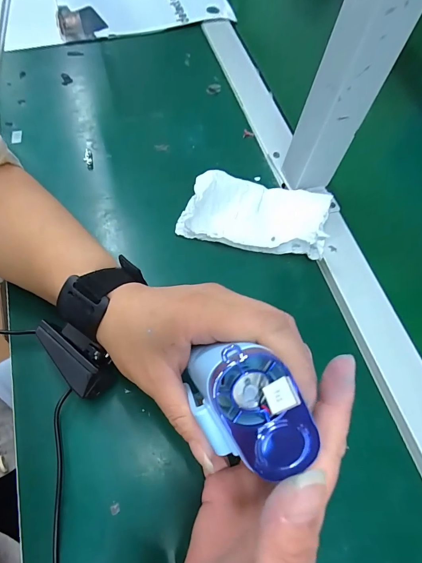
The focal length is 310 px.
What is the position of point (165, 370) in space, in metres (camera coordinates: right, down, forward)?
(-0.027, 0.053, 0.165)

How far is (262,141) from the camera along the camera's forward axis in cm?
43.7

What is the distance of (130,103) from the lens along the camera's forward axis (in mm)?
461

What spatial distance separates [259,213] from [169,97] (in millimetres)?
217

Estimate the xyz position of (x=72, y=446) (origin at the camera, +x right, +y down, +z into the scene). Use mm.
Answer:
(-107, 127, 198)

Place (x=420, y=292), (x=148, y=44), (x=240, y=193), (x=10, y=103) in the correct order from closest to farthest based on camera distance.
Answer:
(x=240, y=193) → (x=10, y=103) → (x=148, y=44) → (x=420, y=292)

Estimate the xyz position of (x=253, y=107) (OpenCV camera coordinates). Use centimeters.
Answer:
(4.0, -19.4, 47.9)

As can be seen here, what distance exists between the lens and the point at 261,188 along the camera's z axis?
1.251 ft

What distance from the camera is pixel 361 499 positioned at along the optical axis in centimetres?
21.4

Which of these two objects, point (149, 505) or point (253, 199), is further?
point (253, 199)

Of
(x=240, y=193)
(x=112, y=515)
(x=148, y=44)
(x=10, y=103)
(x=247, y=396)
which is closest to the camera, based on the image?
(x=247, y=396)

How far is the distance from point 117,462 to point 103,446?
1.6 centimetres

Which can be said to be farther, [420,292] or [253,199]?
[420,292]

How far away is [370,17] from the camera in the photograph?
291 mm

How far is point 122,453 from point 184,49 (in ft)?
1.80

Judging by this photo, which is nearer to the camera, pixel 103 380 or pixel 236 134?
pixel 103 380

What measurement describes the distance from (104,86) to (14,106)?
4.66 inches

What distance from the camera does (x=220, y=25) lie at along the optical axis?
0.59 meters

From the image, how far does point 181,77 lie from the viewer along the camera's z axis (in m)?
0.50

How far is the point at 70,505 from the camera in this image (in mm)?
175

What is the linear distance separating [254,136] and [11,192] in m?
0.29

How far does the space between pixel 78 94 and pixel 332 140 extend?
323 millimetres

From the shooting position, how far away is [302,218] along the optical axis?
1.142 feet
